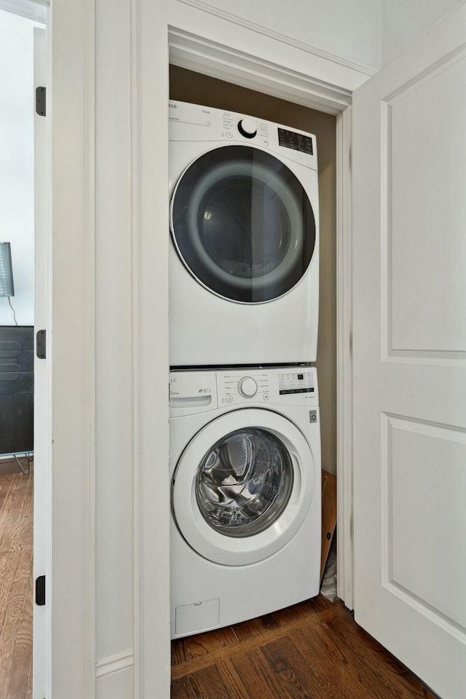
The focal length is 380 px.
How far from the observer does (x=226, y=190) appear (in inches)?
50.1

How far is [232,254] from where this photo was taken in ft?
4.23

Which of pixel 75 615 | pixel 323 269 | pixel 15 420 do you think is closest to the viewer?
pixel 75 615

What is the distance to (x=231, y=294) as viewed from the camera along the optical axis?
1.26m

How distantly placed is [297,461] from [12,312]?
10.7 ft

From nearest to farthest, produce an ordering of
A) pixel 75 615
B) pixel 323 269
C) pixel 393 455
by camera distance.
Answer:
pixel 75 615 < pixel 393 455 < pixel 323 269

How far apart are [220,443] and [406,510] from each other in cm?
60

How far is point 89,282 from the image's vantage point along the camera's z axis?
3.14 ft

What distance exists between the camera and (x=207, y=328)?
48.6 inches

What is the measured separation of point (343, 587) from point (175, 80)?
2.26 meters

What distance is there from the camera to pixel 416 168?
109 cm

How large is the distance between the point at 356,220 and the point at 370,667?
4.53 feet

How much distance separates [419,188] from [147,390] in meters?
0.94

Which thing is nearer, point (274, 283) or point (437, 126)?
point (437, 126)

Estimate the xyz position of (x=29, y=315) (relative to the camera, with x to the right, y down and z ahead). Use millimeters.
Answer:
(-1963, -327, 3697)

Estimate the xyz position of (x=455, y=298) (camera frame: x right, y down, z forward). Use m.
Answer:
(0.58, -0.13, 0.99)

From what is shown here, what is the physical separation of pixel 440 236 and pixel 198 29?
2.92 feet

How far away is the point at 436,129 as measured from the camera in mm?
1036

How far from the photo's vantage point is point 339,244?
143 cm

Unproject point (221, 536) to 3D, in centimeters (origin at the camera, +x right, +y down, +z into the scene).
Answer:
(-4, 61, 126)

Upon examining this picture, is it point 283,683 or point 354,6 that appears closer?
point 283,683

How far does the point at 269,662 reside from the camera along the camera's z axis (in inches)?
45.0

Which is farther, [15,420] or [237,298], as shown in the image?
[15,420]
